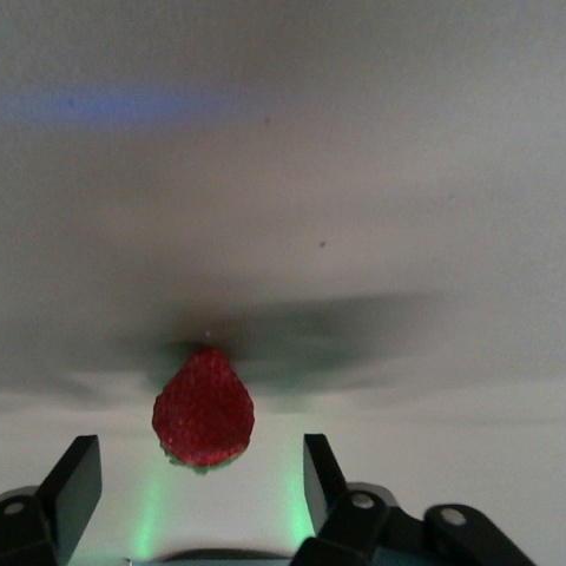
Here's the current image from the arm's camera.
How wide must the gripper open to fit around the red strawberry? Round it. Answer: 3 cm.
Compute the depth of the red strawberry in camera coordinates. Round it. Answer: 14 cm.
